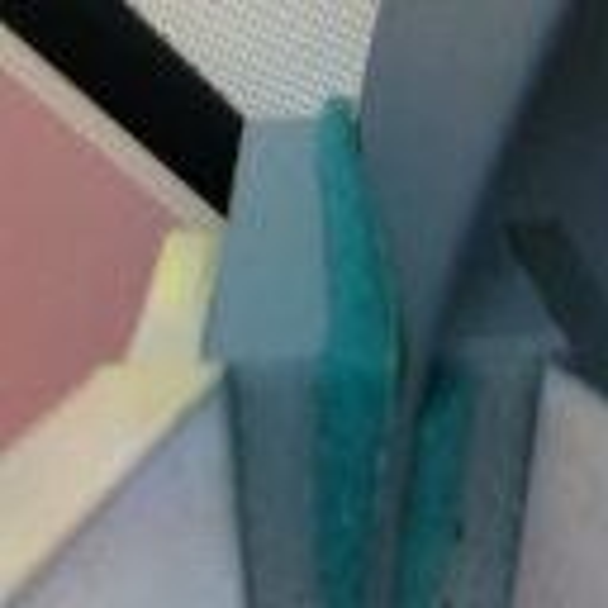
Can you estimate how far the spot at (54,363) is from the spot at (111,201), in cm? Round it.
3
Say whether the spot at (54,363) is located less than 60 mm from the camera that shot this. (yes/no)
no
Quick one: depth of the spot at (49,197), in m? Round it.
0.13
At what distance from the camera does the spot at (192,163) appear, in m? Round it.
0.16
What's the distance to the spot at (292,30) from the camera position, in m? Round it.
0.15
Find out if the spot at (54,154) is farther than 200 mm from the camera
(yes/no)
no
